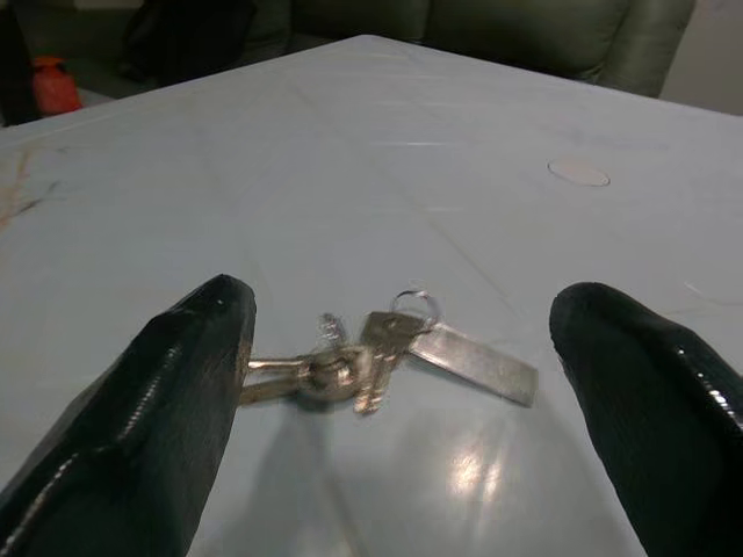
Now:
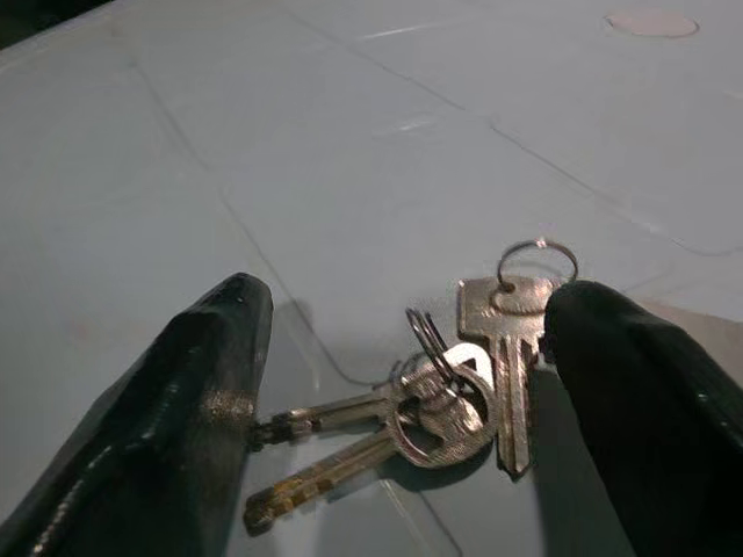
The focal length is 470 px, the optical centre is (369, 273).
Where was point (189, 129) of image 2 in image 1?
[226, 185]
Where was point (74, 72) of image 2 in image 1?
[153, 129]
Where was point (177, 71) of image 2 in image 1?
[226, 142]
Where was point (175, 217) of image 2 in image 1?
[203, 241]
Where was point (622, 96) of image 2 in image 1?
[531, 220]
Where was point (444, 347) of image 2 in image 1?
[346, 343]
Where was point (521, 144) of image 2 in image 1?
[447, 238]
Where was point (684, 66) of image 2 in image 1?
[584, 208]
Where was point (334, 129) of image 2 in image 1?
[325, 204]
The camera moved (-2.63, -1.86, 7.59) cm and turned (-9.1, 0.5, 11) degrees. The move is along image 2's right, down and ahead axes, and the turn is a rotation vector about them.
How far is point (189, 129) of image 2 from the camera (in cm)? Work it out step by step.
Match in image 1: (226, 185)
Lens distortion: small
Without the rotation = (226, 185) rotated by (9.1, -0.5, -11) degrees = (194, 136)
Parallax in y = 136 - 129 = 7 px, too small to triangulate
Estimated depth ≈ 20.9 cm
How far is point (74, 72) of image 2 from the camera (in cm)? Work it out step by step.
Match in image 1: (153, 129)
Lens distortion: small
Without the rotation = (153, 129) rotated by (9.1, -0.5, -11) degrees = (103, 91)
Parallax in x = 103 - 74 = 29 px
Pixels from centre = 103 - 369 = -266 px
Depth = (focal length × move right - pixels from centre × move ahead) / parallax = (470 × (-2.63) - (-266) × 7.59) / 29 = (-1236.1 - (-2018.94)) / 29 = 782.84 / 29 = 27.0 cm
